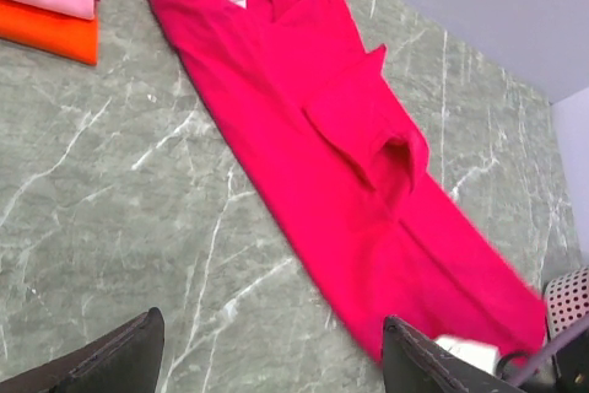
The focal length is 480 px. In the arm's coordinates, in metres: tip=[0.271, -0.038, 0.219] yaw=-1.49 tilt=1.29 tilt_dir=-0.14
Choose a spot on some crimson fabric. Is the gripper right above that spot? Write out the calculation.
Crimson fabric: pixel (307, 112)
Spot straight below the gripper: (89, 380)
Offset right in the picture ~ 0.161 m
Offset up in the picture ~ 0.266 m
Picture right, in the arm's axes = (cos(yaw), sin(yaw)) = (cos(-1.49), sin(-1.49)) = (0.081, -0.997)
Picture up, in the arm's axes = (-sin(yaw), cos(yaw)) = (0.997, 0.081)
Move = offset right * picture right + offset up * picture up = 0.161 * (0.081, -0.997) + 0.266 * (0.997, 0.081) = (0.278, -0.139) m
Goal = tip + move = (0.271, -0.038) + (0.278, -0.139) = (0.549, -0.177) m
Length of the move = sqrt(0.278**2 + (-0.139)**2) = 0.311 m
Lined up (within 0.02 m)? 0.311 >= 0.02, so no
